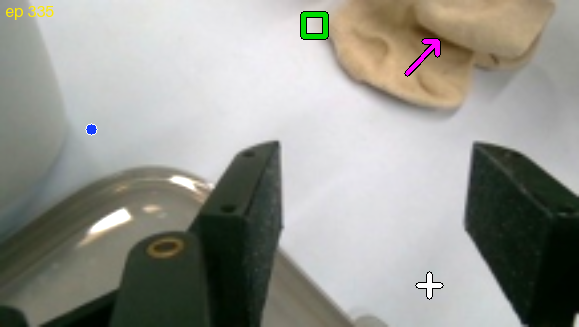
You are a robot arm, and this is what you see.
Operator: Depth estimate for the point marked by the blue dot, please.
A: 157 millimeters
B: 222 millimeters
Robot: A
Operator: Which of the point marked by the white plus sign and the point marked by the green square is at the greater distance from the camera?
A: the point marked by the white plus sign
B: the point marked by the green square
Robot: B
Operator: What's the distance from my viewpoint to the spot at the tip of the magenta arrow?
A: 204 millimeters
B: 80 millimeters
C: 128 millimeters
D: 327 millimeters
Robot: A
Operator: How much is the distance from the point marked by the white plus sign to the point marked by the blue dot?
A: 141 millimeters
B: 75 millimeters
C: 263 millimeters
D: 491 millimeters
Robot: A
